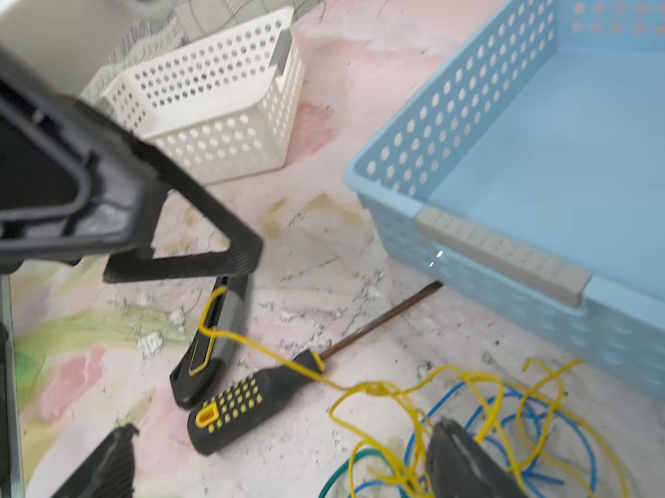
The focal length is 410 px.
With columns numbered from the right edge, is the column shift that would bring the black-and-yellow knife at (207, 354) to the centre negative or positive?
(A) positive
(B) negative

B

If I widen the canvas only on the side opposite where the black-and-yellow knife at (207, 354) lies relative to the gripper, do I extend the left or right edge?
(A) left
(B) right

B

